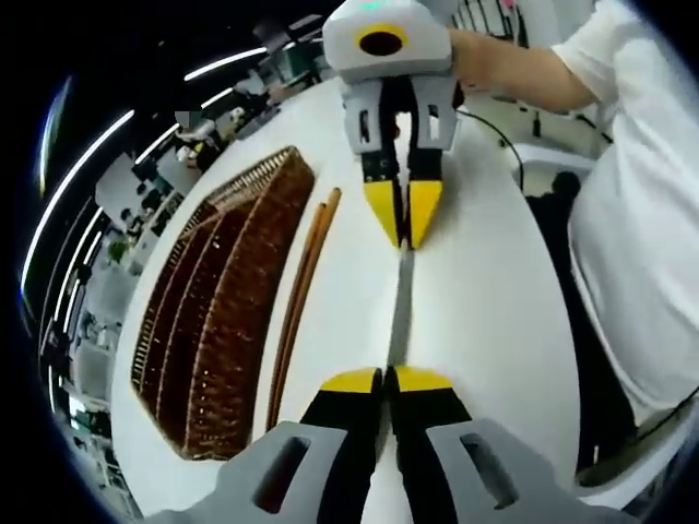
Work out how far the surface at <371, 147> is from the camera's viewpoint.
around 14.4 cm

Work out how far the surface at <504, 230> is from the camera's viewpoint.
around 15.7 cm

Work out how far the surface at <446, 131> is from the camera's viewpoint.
around 12.6 cm

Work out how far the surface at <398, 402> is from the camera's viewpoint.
around 7.4 cm

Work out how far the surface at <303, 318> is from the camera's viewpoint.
around 17.9 cm

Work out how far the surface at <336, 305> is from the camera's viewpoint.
around 17.5 cm

